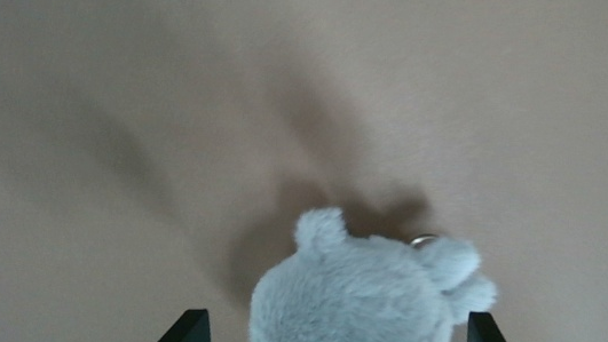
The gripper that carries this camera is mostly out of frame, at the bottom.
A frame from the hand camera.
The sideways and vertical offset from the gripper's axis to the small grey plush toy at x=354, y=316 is 0.6 cm to the right and 0.7 cm up.
